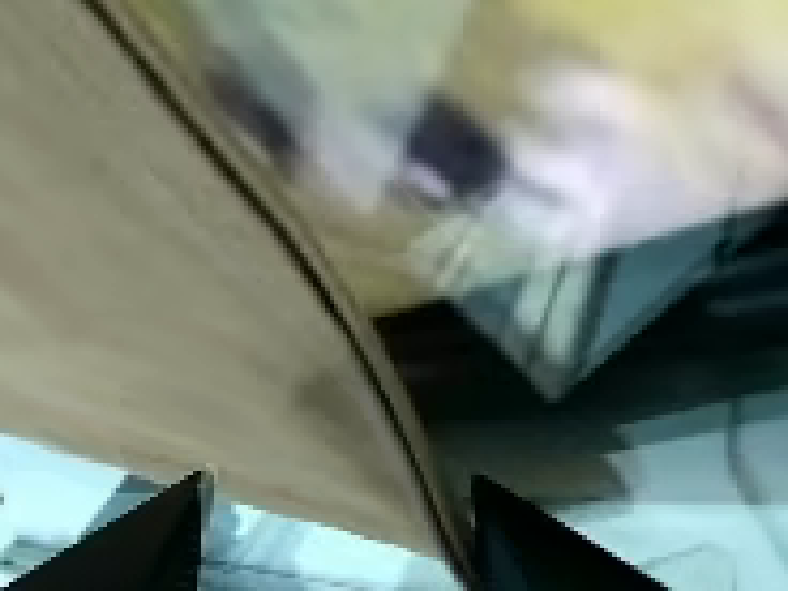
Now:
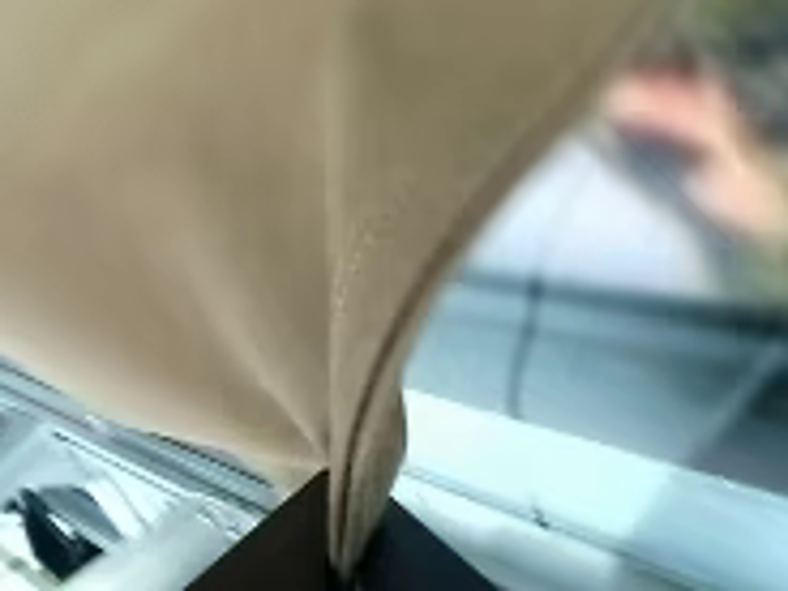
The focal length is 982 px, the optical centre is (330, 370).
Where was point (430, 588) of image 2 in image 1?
on the gripper
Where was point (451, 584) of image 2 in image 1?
on the gripper
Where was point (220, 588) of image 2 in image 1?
on the gripper
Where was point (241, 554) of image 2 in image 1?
on the gripper
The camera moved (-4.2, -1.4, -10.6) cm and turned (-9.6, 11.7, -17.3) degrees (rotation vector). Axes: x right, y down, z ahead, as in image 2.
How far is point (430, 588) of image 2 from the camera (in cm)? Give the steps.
In image 1: it moves with the camera, so can't triangulate
Depth ≈ 14.3 cm
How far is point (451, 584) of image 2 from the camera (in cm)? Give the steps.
In image 1: it moves with the camera, so can't triangulate
Depth ≈ 14.6 cm
